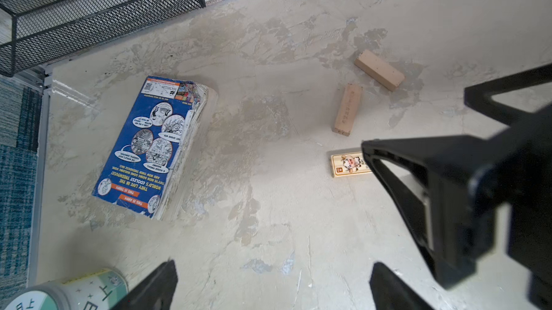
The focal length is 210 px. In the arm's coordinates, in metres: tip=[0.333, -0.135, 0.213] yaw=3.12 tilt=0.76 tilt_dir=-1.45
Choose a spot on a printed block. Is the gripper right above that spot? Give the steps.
Printed block: at (349, 163)
Spot straight below the gripper: (290, 218)
Offset right in the picture: about 0.084 m
Offset up in the picture: about 0.067 m
Picture right, in the arm's axes = (cos(yaw), sin(yaw)) = (cos(3.12), sin(3.12)) = (-1.000, 0.022)
Picture up, in the arm's axes = (-sin(yaw), cos(yaw)) = (-0.022, -1.000)
Move = offset right * picture right + offset up * picture up = 0.084 * (-1.000, 0.022) + 0.067 * (-0.022, -1.000) = (-0.085, -0.065) m
New position = tip + move = (0.333, -0.135) + (-0.085, -0.065) = (0.248, -0.200) m
Length of the move = sqrt((-0.085)^2 + (-0.065)^2) = 0.107 m
Lined up (within 0.02 m)? 0.107 >= 0.02, so no
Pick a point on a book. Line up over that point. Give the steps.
Book: at (152, 145)
Spot straight below the gripper: (290, 218)
Offset right in the picture: about -0.203 m
Offset up in the picture: about 0.098 m
Picture right, in the arm's axes = (cos(yaw), sin(yaw)) = (cos(3.12), sin(3.12)) = (-1.000, 0.022)
Picture up, in the arm's axes = (-sin(yaw), cos(yaw)) = (-0.022, -1.000)
Move = offset right * picture right + offset up * picture up = -0.203 * (-1.000, 0.022) + 0.098 * (-0.022, -1.000) = (0.201, -0.102) m
New position = tip + move = (0.333, -0.135) + (0.201, -0.102) = (0.534, -0.237) m
Length of the move = sqrt(0.201^2 + (-0.102)^2) = 0.225 m
Lined up before the move (within 0.02 m)? 0.225 >= 0.02, so no
